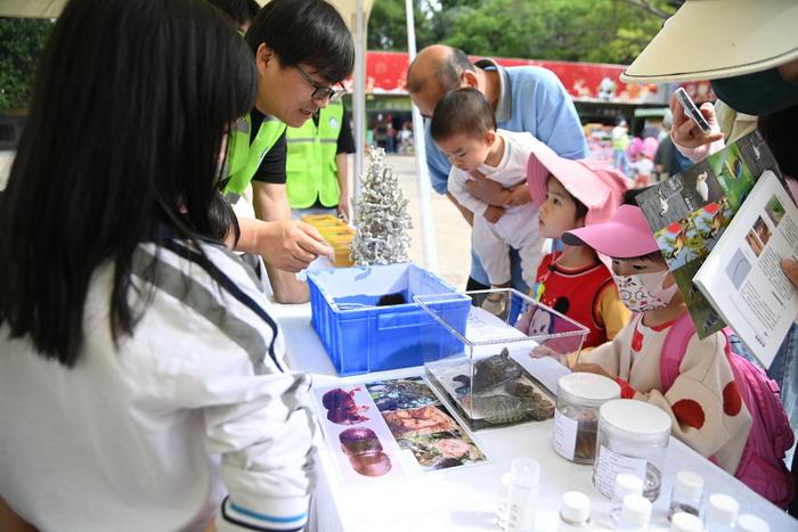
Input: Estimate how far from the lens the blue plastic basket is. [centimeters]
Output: ~122.9 cm
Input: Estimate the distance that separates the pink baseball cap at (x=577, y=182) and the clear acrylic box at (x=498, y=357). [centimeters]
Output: ~60.1 cm
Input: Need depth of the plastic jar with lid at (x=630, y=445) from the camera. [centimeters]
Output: ~88.1 cm
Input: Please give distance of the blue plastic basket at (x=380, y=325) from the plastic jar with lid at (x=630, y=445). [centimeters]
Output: ~50.7 cm
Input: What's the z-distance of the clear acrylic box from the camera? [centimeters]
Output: ~114.1 cm
